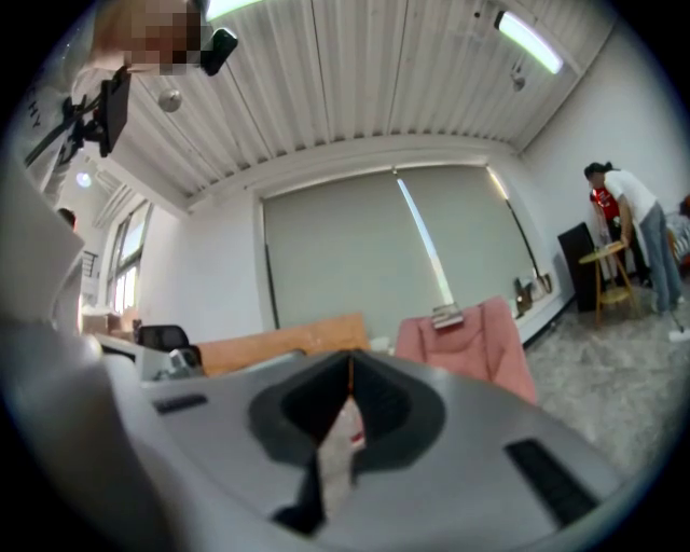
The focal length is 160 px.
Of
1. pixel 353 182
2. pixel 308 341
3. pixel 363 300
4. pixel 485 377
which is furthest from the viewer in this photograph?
pixel 353 182

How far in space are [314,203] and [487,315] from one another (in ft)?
6.001

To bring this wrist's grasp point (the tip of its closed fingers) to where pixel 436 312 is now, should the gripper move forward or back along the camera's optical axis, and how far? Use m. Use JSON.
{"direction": "forward", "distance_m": 0.796}

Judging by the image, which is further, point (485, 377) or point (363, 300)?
point (363, 300)

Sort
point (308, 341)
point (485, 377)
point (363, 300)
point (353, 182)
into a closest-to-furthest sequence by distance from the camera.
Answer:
1. point (485, 377)
2. point (308, 341)
3. point (363, 300)
4. point (353, 182)

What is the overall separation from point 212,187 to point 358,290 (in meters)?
2.214

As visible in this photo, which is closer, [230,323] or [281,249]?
[230,323]

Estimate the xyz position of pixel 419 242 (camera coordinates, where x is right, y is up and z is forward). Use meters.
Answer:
(0.747, 0.324, 1.595)

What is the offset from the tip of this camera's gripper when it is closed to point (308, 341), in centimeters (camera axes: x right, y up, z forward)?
(-29.7, -47.3, 106.9)

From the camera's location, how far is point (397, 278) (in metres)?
1.514

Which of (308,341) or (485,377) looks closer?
(485,377)

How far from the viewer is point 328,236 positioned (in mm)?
1628

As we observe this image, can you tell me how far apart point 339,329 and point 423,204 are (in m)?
1.628

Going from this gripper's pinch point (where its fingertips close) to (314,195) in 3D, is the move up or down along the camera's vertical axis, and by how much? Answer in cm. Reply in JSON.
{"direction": "up", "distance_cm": 95.2}

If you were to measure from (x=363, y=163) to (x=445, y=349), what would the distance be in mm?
1982

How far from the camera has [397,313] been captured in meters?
1.443

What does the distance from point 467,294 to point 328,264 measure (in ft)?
4.825

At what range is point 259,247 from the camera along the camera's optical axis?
1.527 m

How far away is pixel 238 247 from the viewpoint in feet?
4.701

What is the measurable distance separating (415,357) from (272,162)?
2.310 metres

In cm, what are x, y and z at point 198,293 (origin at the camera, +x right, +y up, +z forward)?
(-156.9, -21.8, 134.1)

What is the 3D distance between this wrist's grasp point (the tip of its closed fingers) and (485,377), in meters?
0.861

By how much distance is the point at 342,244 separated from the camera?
1605 mm

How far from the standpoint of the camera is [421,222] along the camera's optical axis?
1.648m

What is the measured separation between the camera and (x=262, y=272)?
1.485 metres

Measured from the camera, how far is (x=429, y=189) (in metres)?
1.757

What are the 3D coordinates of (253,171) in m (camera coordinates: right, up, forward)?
(-1.118, 1.198, 1.577)
